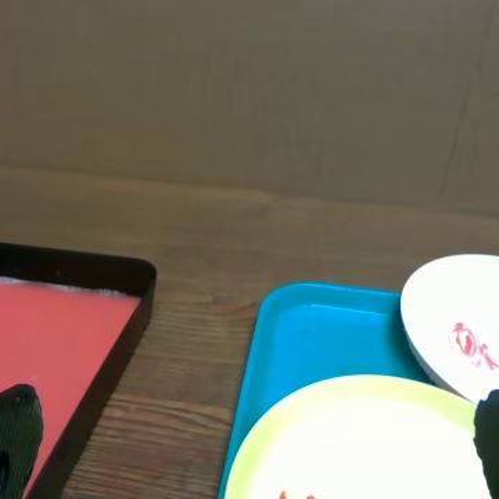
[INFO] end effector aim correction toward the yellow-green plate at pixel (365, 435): 7 cm right, then 16 cm down
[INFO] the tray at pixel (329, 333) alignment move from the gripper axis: 6 cm right, then 15 cm down
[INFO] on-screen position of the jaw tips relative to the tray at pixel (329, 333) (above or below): below
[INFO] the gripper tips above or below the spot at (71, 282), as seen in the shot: below
